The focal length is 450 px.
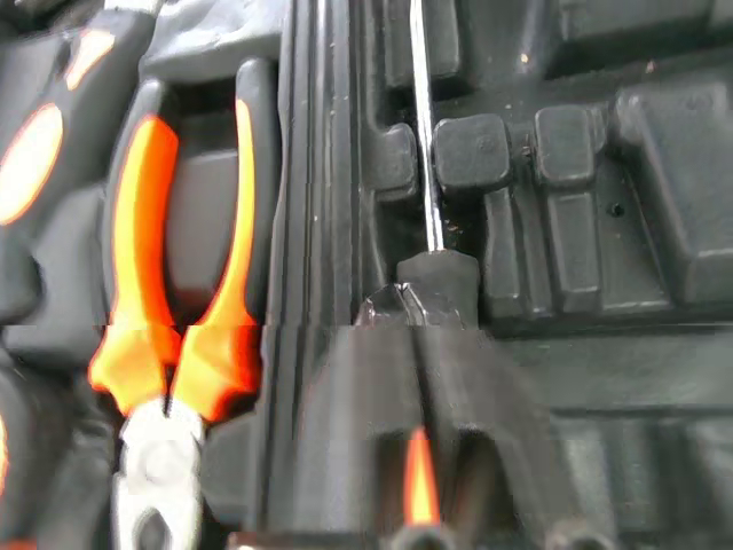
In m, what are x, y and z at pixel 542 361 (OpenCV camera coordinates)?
(0.040, 0.019, 0.101)

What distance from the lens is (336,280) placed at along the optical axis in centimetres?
10.3

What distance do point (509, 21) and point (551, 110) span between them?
3.8 centimetres

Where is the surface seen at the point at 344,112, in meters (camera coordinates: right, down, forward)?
(-0.005, -0.043, 0.116)

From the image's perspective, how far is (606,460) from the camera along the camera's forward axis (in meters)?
0.09

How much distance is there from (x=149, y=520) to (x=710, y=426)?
120 mm

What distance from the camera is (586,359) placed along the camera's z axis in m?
0.10

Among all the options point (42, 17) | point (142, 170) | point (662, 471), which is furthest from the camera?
point (42, 17)

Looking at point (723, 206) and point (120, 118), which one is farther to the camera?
point (120, 118)

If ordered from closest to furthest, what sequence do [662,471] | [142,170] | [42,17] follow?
[662,471], [142,170], [42,17]

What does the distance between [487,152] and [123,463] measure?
0.12 metres

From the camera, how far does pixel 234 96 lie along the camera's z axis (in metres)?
0.14

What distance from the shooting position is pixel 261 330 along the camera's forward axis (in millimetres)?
108

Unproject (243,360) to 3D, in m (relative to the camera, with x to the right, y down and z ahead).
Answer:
(-0.028, 0.019, 0.106)

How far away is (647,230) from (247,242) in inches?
3.69

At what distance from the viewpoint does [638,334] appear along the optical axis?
9.9 centimetres

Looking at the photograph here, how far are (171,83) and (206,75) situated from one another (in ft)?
0.04

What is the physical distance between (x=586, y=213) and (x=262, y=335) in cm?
7.8

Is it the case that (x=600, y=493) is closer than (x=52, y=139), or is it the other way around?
(x=600, y=493)

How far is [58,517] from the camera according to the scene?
0.11 m

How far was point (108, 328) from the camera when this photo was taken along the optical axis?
11.6cm

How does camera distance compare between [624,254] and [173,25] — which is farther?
[173,25]

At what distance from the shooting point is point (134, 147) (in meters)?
0.13
